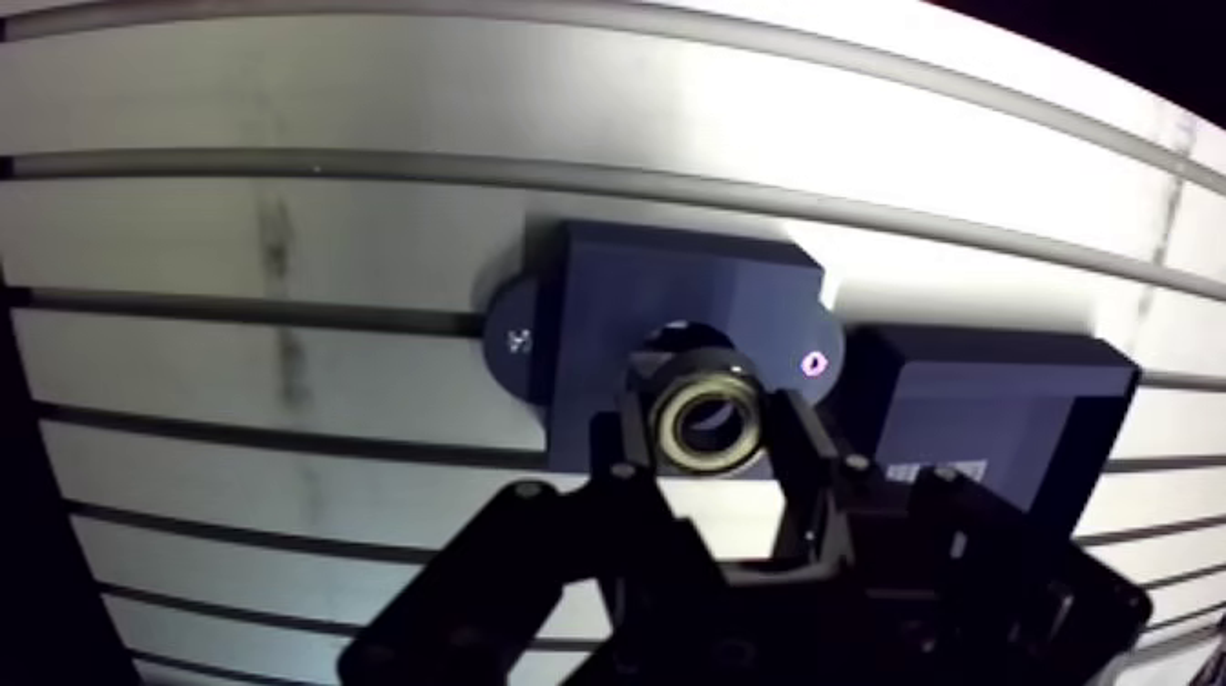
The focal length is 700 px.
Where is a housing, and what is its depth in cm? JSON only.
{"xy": [685, 292], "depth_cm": 19.6}
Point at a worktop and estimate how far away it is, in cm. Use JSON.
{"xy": [276, 110], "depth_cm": 18.6}
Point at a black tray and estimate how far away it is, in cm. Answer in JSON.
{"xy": [995, 385], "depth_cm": 21.0}
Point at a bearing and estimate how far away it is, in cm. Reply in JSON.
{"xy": [708, 422], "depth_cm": 18.0}
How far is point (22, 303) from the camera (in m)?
0.206
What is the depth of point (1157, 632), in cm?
36.5
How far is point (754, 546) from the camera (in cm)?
27.1
